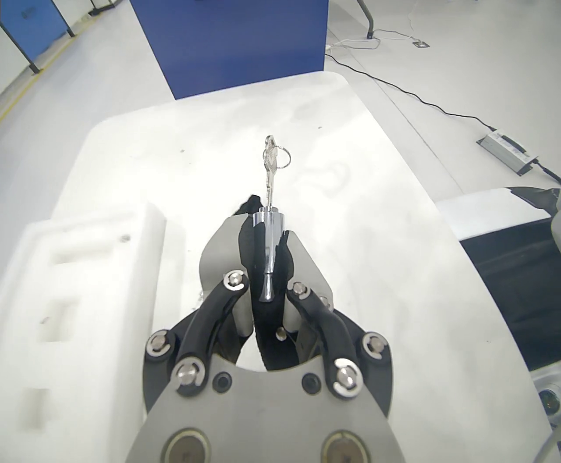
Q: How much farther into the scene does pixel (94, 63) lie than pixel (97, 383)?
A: 210.0cm behind.
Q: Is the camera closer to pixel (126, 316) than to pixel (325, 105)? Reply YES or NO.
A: YES.
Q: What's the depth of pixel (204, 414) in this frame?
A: 5.0cm, roughly.
